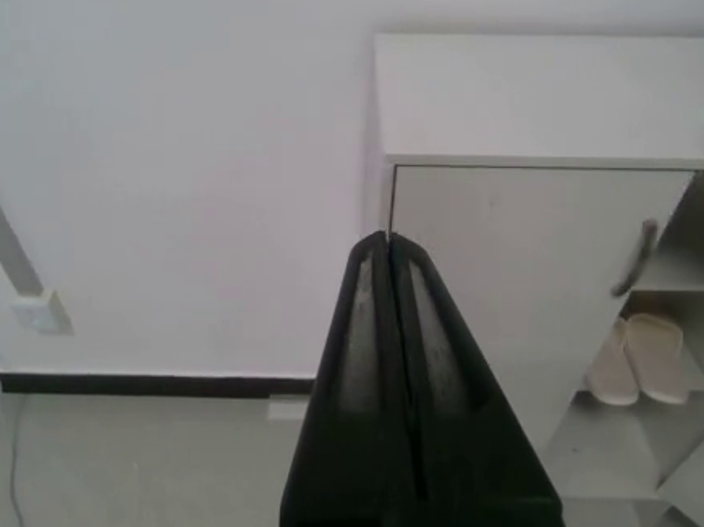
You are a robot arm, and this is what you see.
What's the distance from my viewpoint to the cabinet at pixel 589,96? Answer in cm. Format: JSON
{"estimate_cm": 46.6}
Which is farther away in this picture, the surface at 216,361 or the surface at 680,480? Format: JSON
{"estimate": "surface at 216,361"}
What depth does the camera see the surface at 568,113 at? Answer in cm. Format: JSON
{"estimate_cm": 44.0}
So how far away from us is the surface at 295,361 in this picture? Answer in cm. Format: JSON
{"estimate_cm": 101.7}
